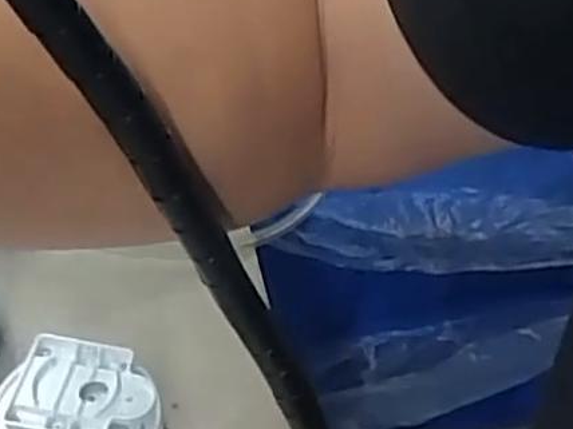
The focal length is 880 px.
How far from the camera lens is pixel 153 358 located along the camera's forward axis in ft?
1.329

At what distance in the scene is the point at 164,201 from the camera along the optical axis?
0.836 feet

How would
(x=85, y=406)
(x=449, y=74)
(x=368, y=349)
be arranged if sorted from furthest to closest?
(x=368, y=349) > (x=85, y=406) > (x=449, y=74)

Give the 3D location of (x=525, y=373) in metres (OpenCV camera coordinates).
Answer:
(0.270, 0.181, 1.009)

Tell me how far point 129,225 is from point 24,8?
9.2cm

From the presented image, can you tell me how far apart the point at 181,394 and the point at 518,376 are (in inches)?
27.15

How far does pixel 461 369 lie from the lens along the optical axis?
39.11 inches

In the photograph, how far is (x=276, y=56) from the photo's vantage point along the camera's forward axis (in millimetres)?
296

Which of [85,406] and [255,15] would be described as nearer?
[255,15]

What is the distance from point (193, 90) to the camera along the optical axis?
0.269 meters

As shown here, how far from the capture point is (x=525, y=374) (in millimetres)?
1009

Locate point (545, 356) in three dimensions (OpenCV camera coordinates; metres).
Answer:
(0.296, 0.163, 1.019)

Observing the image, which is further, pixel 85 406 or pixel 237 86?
pixel 85 406

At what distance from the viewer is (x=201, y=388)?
39.4cm

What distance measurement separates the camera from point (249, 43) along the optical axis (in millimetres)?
288

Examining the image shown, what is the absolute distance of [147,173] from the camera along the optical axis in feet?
0.808

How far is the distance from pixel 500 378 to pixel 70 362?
0.736m

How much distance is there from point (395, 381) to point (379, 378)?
19mm

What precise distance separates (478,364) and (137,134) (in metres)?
0.823

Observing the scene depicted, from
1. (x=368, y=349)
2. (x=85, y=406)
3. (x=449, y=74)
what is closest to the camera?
(x=449, y=74)

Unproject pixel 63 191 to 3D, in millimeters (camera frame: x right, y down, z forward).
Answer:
(-65, -7, 253)

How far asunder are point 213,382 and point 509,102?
0.621 ft

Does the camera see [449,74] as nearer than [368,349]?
Yes
